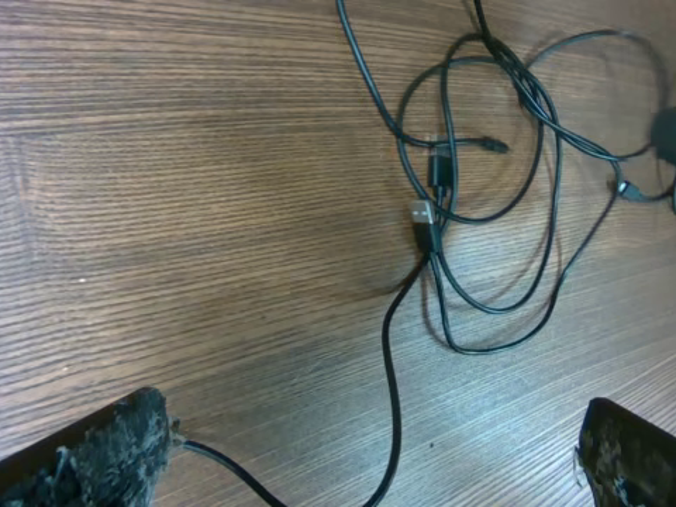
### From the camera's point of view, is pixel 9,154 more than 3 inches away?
Yes.

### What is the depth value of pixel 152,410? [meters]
0.093 meters.

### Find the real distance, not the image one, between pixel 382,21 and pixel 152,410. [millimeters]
209 millimeters.

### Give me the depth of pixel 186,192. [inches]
7.5 inches.

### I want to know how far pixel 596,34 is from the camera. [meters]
0.315 meters.

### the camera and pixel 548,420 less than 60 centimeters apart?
Yes.

